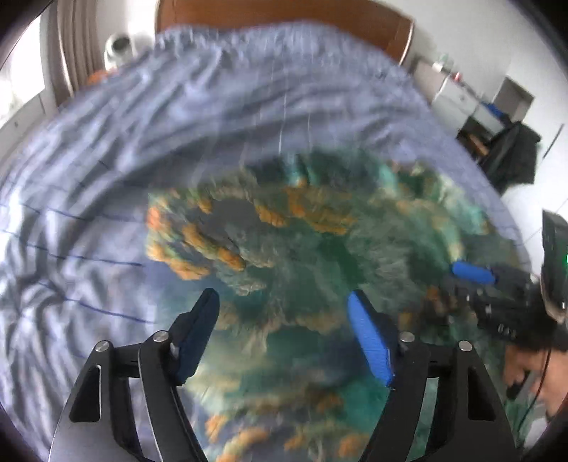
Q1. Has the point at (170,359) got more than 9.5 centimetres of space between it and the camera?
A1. nope

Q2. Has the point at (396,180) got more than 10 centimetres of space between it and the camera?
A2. yep

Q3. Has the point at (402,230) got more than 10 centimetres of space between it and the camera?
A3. yep

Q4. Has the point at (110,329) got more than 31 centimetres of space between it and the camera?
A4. nope

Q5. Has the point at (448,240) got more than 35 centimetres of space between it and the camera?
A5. nope

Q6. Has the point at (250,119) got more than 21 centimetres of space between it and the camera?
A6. yep

